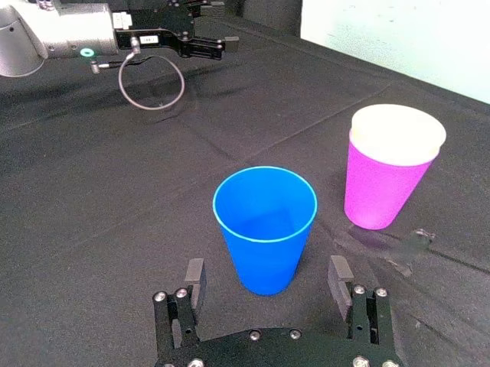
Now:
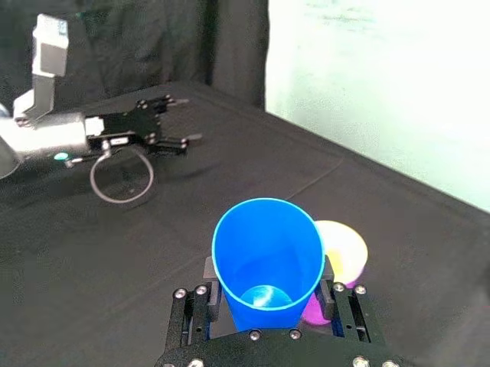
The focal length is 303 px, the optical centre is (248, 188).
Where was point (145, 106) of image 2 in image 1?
[177, 5]
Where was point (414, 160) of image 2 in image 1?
hidden
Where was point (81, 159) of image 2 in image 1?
[108, 65]
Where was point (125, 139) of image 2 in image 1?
[156, 38]
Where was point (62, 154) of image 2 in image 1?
[88, 49]
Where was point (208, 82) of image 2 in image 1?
[240, 13]
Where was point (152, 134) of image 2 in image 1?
[185, 33]
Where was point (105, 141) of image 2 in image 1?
[134, 38]
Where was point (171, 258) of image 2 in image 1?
[204, 164]
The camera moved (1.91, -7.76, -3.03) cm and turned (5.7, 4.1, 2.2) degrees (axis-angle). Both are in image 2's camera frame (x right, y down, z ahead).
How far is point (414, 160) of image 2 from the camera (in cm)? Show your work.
Match in image 1: hidden, so can't triangulate
Estimated depth: about 74.2 cm
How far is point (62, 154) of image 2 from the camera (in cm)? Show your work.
Match in image 1: (88, 49)
Lens distortion: small
With the camera's turn undone = (88, 49) rotated by (-5.7, -4.1, -2.2) degrees = (61, 86)
Disparity in y = 86 - 154 = -68 px
Pixels from centre = 86 - 188 = -102 px
Depth = (focal length * move down - pixels from centre * move ahead) / disparity = (303 * (-7.76) - (-102) * (-3.03)) / (-68) = (-2351.28 - 309.06) / (-68) = -2660.34 / (-68) = 39.1 cm
